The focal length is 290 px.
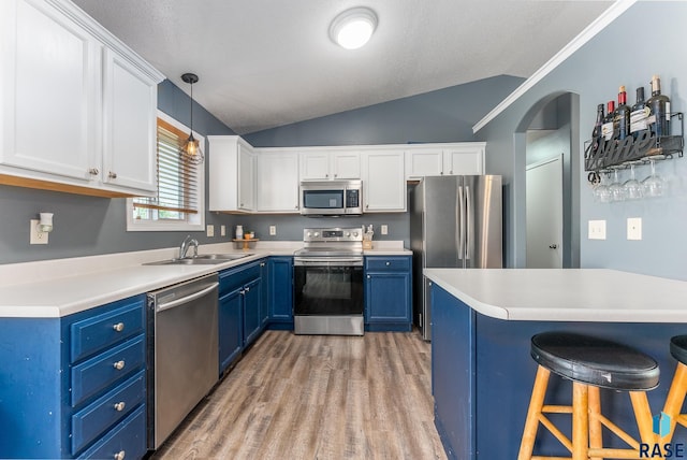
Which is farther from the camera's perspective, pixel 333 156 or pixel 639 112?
pixel 333 156

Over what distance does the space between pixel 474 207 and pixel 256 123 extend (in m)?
2.73

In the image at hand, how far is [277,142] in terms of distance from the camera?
3830 mm

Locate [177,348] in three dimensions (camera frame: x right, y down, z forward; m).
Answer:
(-0.91, 0.65, 1.59)

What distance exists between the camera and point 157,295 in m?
1.43

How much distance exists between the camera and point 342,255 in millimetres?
3146

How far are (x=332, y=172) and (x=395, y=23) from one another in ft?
5.47

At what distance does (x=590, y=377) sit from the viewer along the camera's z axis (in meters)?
0.86

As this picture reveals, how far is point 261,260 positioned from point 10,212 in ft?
6.11

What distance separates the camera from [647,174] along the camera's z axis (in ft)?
4.77

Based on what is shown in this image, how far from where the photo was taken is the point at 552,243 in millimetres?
3605

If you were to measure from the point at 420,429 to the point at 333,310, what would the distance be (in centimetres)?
159

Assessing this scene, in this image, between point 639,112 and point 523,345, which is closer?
point 523,345

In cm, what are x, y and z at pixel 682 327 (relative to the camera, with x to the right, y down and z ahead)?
(127, 36, 109)

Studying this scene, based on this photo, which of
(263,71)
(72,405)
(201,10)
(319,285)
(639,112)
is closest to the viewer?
(72,405)

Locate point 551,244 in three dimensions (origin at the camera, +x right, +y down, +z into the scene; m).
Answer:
(2.59, 0.18, 3.62)

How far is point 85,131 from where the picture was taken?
1387 mm

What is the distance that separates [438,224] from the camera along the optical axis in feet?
9.63

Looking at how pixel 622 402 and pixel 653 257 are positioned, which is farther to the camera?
pixel 653 257

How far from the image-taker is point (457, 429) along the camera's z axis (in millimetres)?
1290

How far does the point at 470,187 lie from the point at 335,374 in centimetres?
214

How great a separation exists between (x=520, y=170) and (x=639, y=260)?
5.06 feet

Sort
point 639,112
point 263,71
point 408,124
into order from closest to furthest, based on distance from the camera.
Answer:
1. point 639,112
2. point 263,71
3. point 408,124
